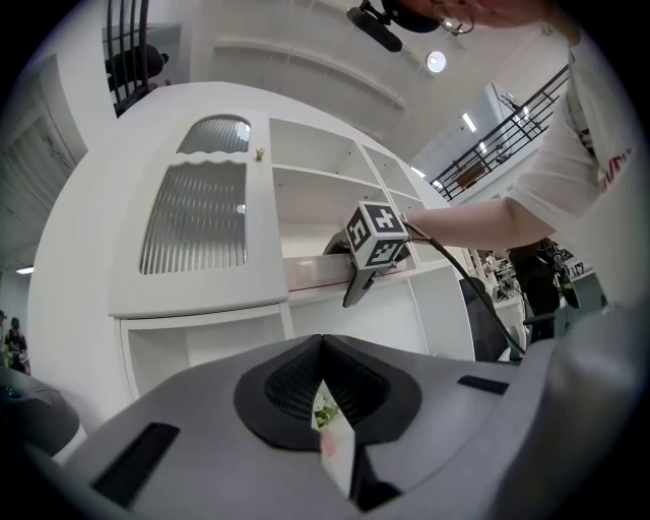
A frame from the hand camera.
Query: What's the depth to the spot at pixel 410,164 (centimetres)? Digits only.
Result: 406.5
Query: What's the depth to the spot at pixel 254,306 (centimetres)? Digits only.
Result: 20.9
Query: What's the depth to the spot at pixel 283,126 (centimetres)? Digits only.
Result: 44.8
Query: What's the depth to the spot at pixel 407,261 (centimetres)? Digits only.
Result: 41.9
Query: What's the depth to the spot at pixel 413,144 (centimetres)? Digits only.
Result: 359.1
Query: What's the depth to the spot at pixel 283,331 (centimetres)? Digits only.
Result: 21.5
